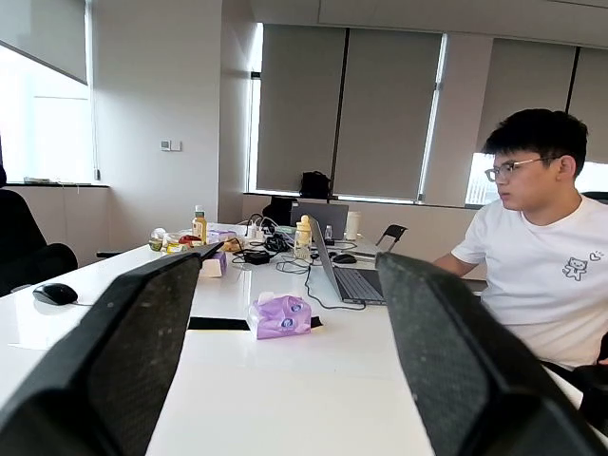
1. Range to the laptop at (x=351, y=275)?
about 40.2 in
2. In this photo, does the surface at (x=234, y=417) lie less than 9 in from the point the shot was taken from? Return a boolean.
false
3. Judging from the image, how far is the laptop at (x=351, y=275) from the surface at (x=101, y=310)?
about 39.1 in
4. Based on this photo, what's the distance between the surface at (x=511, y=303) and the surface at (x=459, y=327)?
about 40.2 in
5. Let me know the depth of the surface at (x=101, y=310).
about 2.5 in
